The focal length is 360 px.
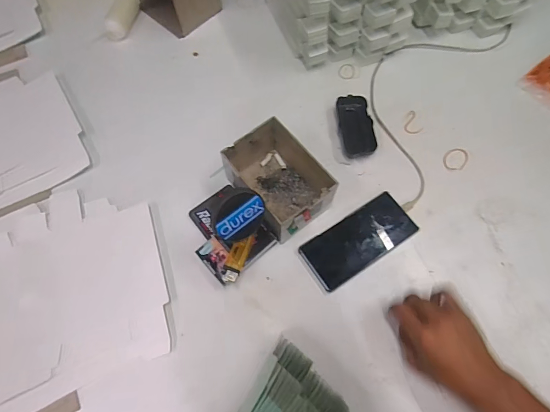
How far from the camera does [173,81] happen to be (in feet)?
2.108

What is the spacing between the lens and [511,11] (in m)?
0.634

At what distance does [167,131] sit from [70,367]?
37.1 cm

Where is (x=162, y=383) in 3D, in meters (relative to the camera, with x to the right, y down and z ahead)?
(-0.142, 0.224, 0.449)

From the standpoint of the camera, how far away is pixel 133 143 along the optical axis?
0.590 meters

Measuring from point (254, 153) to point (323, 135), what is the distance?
0.122m

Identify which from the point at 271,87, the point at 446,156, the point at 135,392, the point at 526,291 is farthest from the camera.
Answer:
the point at 271,87

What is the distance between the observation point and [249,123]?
0.598m

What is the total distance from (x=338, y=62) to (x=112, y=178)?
0.445 metres

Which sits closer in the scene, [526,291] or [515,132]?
[526,291]

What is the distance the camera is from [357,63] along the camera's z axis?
65.4 centimetres

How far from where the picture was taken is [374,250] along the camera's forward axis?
51.1 centimetres

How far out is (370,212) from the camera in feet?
1.733

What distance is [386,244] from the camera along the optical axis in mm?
514

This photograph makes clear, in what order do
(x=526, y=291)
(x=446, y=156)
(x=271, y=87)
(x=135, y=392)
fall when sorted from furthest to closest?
(x=271, y=87)
(x=446, y=156)
(x=526, y=291)
(x=135, y=392)

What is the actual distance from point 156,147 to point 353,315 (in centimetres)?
40.4

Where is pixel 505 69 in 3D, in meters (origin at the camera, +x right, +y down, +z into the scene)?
(0.412, -0.244, 0.640)

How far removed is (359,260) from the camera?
506mm

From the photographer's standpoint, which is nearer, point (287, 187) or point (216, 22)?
point (287, 187)

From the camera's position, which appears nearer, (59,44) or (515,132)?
(515,132)

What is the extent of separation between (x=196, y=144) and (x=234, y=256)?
216 millimetres

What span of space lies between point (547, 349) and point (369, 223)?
27.8 centimetres

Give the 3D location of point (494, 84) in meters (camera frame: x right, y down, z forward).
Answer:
(0.384, -0.212, 0.624)
